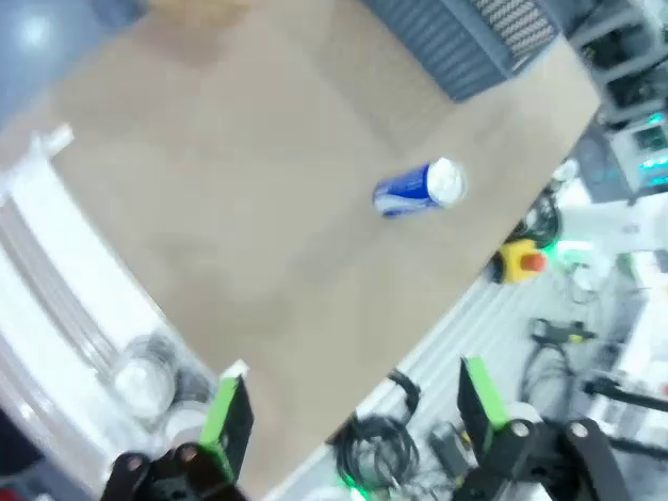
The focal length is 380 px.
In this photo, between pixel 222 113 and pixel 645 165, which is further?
pixel 645 165

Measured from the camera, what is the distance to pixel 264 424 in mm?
441

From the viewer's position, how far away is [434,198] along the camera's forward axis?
394mm

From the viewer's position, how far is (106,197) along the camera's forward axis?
0.39m

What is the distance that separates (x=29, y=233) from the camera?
356 mm

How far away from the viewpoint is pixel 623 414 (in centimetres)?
73.5

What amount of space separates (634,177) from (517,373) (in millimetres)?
2326

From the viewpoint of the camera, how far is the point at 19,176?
0.35 metres

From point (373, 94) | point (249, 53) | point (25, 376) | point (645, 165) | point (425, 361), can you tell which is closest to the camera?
point (25, 376)

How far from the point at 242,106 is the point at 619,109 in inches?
107.63

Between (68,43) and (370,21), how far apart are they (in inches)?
17.10

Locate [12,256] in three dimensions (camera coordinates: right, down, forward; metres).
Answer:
(-0.385, 0.001, 0.346)

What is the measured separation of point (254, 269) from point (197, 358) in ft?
0.41

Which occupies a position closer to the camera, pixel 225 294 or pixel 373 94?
pixel 225 294

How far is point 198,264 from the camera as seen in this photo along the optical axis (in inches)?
16.81

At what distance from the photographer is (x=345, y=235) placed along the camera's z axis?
487 mm

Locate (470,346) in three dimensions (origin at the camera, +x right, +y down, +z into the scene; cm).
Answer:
(26.9, 18.9, 71.1)
